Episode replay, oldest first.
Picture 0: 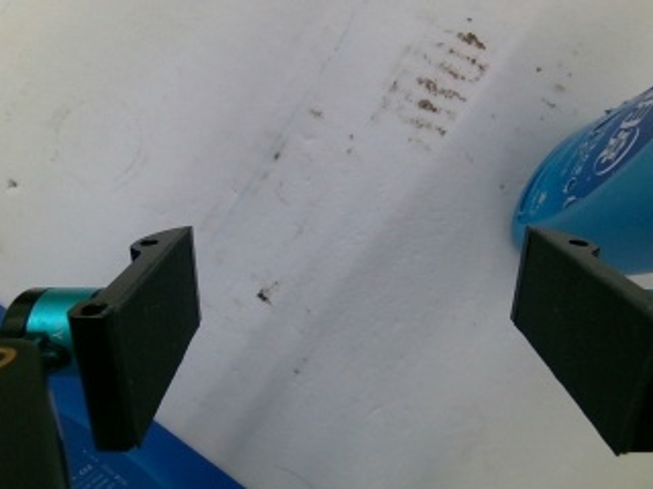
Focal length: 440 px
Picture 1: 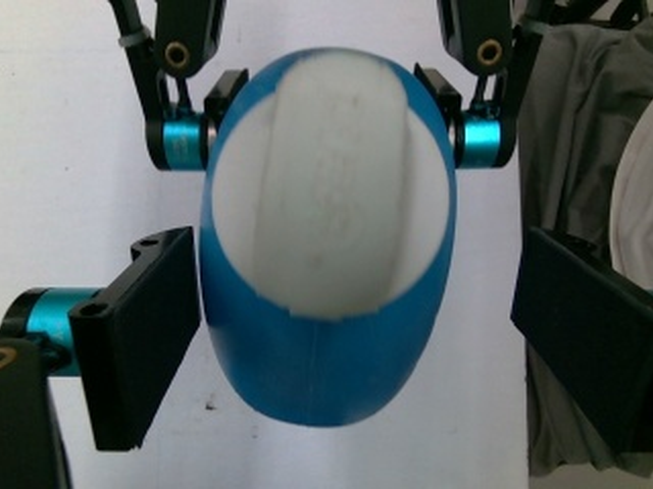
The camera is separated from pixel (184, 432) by 14 in.
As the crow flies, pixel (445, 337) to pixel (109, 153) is 12 in.
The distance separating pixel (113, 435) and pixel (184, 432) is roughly 12 in.
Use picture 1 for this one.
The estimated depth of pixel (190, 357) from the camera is 14 in.
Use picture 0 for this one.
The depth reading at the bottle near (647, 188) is 6 in.
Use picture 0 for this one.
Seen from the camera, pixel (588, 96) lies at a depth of 10 in.
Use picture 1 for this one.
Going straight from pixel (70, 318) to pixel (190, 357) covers 12 in.
